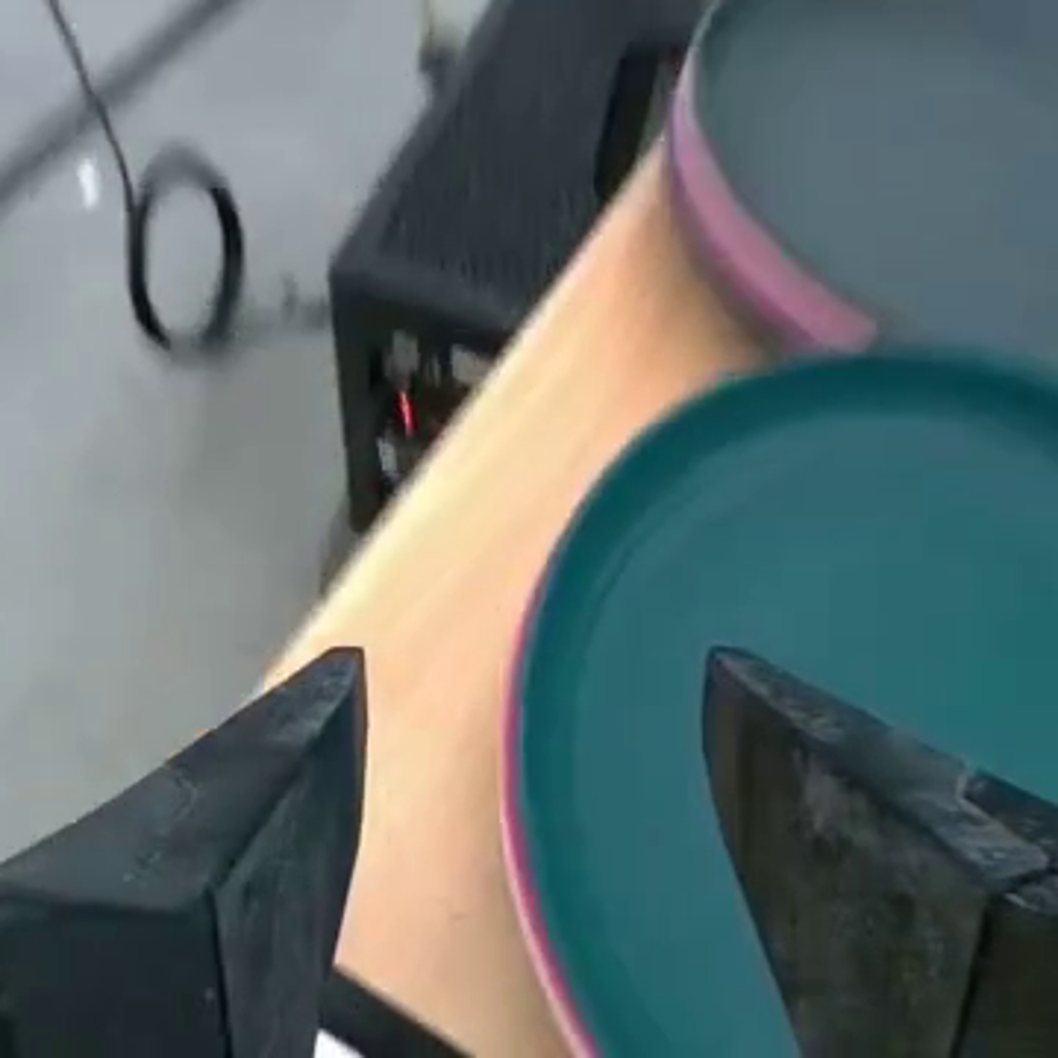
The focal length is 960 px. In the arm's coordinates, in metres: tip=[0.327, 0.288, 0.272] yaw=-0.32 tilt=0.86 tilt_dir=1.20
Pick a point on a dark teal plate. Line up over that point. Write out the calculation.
Dark teal plate: at (906, 524)
Where the gripper would land: (472, 892)
Gap right in the image ≈ 0.110 m
Gap up in the image ≈ 0.085 m
Image right, in the arm's axes = (cos(yaw), sin(yaw)) = (cos(-0.32), sin(-0.32)) = (0.949, -0.315)
Image up, in the arm's axes = (-sin(yaw), cos(yaw)) = (0.315, 0.949)
Move = gap right × image right + gap up × image up = 0.110 × (0.949, -0.315) + 0.085 × (0.315, 0.949) = (0.131, 0.046) m
Goal = tip + move = (0.327, 0.288) + (0.131, 0.046) = (0.458, 0.334) m
Length of the move = √(0.131² + 0.046²) = 0.139 m
Lined up to begin with (within 0.02 m)? 0.139 ≥ 0.02, so no
